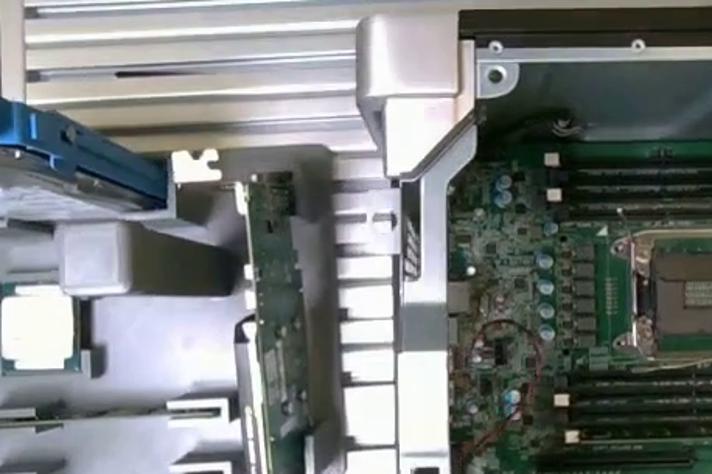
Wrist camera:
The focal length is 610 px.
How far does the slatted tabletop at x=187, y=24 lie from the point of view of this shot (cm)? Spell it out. thirty-eight centimetres
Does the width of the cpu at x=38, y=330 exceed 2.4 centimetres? yep
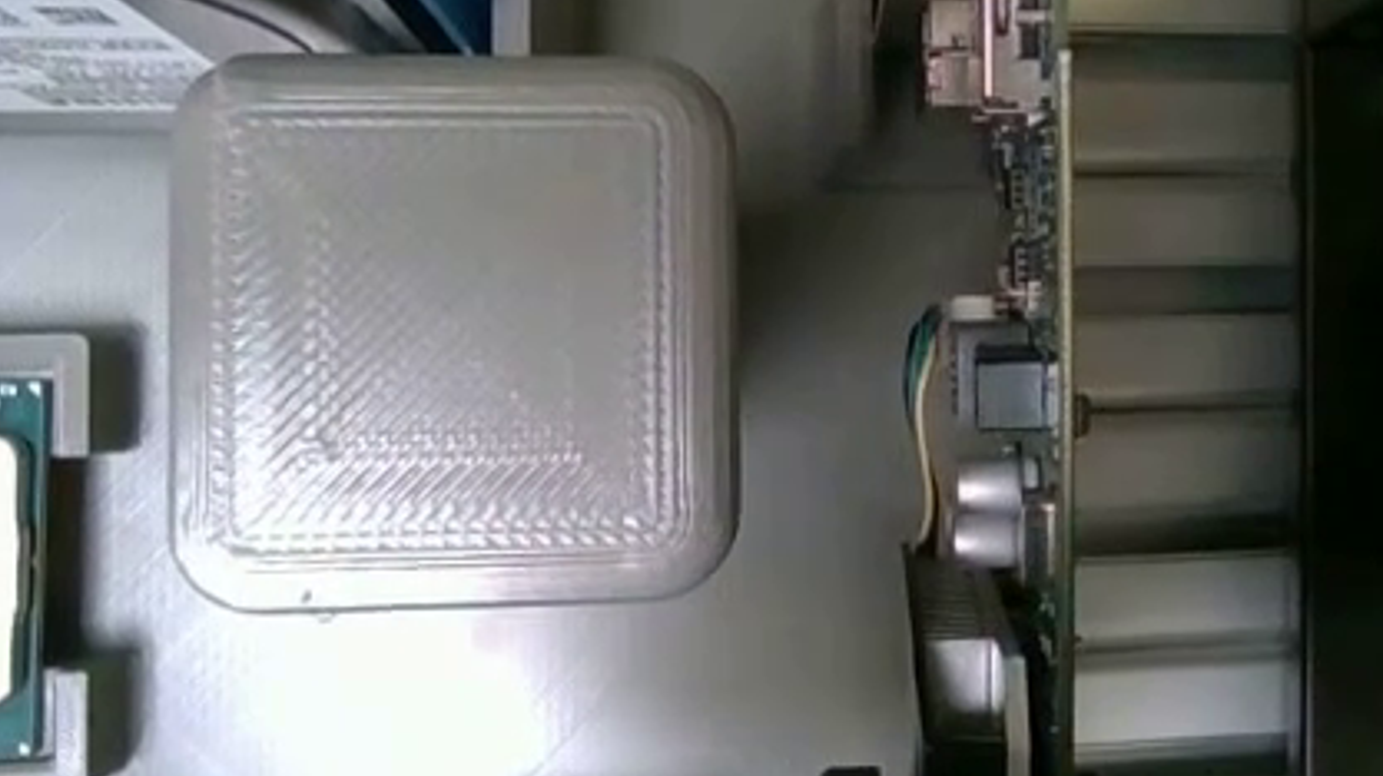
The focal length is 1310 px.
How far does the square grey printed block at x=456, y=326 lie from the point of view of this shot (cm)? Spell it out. six centimetres
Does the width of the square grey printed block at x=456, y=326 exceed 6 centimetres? nope
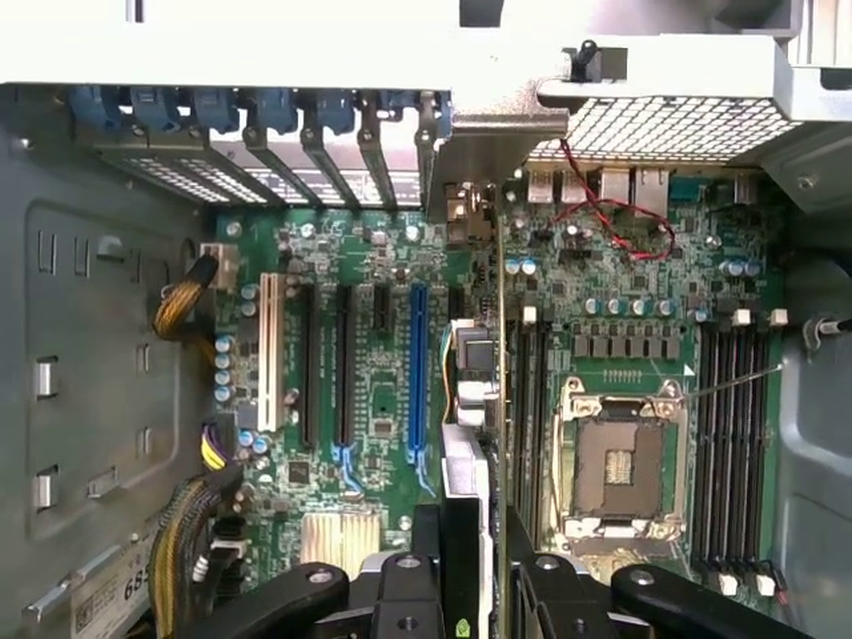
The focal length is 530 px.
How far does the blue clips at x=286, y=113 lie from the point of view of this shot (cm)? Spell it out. seventeen centimetres
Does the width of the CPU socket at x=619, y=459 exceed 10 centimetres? nope
